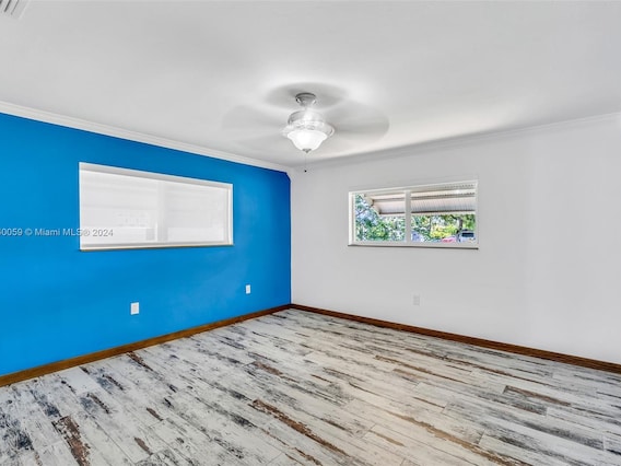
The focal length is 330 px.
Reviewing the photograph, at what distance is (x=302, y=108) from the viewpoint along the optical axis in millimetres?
2674

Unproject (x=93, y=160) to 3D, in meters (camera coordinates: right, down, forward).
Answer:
(-2.10, -0.70, 3.29)

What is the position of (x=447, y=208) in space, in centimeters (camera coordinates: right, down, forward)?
(164, -29, 388)

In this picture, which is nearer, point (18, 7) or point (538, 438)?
point (18, 7)

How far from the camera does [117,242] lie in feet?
11.6

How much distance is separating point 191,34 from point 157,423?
7.74ft

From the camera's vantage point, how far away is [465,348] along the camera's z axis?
3.45m

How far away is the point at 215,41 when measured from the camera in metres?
1.81

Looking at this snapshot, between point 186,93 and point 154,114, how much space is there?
24.7 inches

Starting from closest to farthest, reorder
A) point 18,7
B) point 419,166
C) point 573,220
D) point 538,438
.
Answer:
point 18,7, point 538,438, point 573,220, point 419,166

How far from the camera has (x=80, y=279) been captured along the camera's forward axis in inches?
126

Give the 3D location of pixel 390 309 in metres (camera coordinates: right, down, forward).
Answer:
(1.05, 0.99, 4.26)

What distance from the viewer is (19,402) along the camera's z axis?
2.51 metres

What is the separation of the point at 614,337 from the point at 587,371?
0.38 metres

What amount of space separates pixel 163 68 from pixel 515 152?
3250mm

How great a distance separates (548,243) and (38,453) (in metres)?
4.18

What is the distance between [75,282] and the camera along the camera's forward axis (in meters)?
3.17

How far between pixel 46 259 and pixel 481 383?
386 cm

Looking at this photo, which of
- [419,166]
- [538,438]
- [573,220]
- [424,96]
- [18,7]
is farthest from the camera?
[419,166]

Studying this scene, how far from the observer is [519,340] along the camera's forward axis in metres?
3.29

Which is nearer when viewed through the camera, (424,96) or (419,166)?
(424,96)

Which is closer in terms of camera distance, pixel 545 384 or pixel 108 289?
pixel 545 384

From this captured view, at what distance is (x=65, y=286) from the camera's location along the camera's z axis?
3104 millimetres
